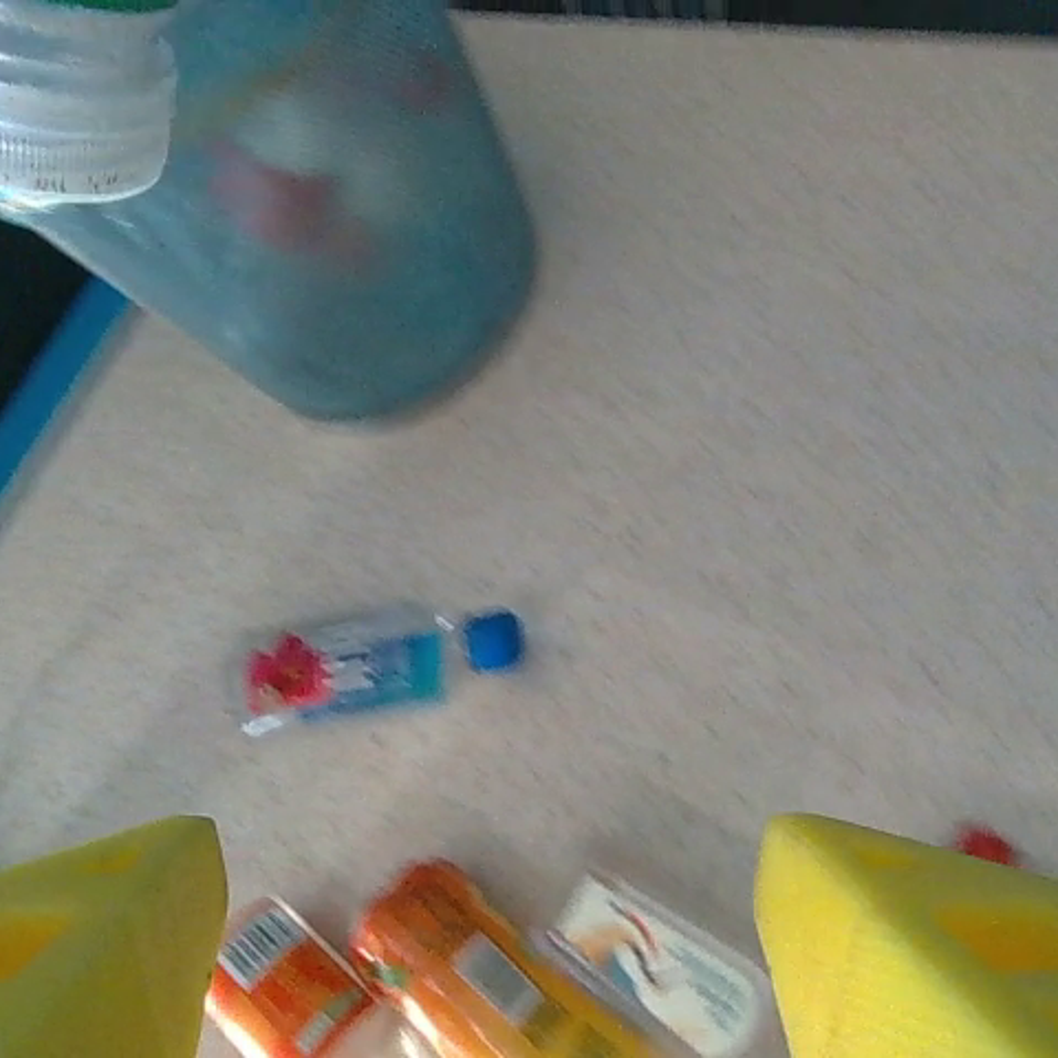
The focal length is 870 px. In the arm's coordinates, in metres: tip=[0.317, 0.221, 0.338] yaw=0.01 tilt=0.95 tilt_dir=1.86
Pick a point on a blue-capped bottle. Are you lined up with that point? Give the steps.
Blue-capped bottle: pixel (380, 660)
Where the gripper would land if lowered straight down: (765, 917)
Offset right in the image ≈ -0.164 m
Offset up in the image ≈ 0.120 m
Image right, in the arm's axes = (cos(yaw), sin(yaw)) = (cos(0.01), sin(0.01)) = (1.000, 0.010)
Image up, in the arm's axes = (-sin(yaw), cos(yaw)) = (-0.010, 1.000)
Move = offset right × image right + offset up × image up = -0.164 × (1.000, 0.010) + 0.120 × (-0.010, 1.000) = (-0.165, 0.118) m
New position = tip + move = (0.317, 0.221) + (-0.165, 0.118) = (0.152, 0.339) m
Distance to move = √((-0.165)² + 0.118²) = 0.203 m
Lined up (within 0.02 m)? 0.203 ≥ 0.02, so no
